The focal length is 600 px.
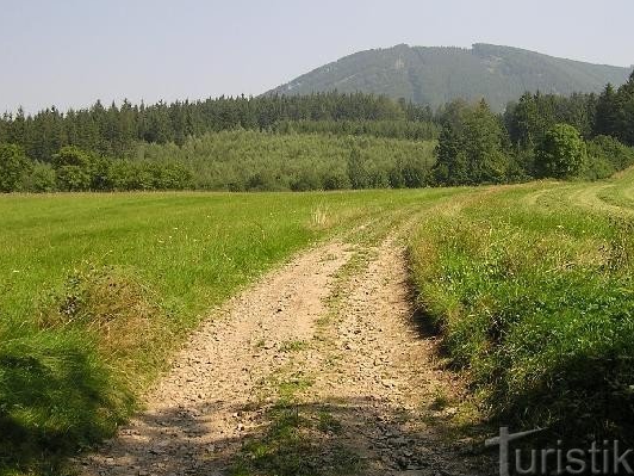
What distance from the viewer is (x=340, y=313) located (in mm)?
13136

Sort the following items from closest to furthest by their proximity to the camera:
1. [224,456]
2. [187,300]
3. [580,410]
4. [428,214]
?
[580,410]
[224,456]
[187,300]
[428,214]

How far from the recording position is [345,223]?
105 feet

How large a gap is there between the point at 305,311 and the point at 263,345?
2290 millimetres

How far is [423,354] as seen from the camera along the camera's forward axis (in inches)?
398

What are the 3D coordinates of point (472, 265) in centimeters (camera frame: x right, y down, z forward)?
(346, 61, 1331)

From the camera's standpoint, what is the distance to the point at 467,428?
7.15 meters

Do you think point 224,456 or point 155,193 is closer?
point 224,456

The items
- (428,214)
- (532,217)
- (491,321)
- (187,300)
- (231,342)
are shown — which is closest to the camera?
(491,321)

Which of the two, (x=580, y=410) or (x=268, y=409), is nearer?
(x=580, y=410)

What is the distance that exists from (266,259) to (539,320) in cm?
1268

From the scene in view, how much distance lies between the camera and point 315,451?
679cm

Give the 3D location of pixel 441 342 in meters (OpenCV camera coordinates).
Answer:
(2.13, 1.79, 10.30)

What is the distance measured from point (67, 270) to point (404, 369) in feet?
36.1

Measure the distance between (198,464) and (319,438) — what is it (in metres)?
1.39

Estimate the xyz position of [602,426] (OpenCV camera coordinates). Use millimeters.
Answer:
(2678, 1766, 5607)

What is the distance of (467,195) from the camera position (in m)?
50.8

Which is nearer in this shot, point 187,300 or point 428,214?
point 187,300

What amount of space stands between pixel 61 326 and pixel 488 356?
6961 millimetres

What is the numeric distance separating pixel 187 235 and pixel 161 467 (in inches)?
781

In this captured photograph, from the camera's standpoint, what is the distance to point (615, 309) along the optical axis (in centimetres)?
779

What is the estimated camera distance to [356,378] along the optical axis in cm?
920

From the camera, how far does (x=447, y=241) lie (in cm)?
1720
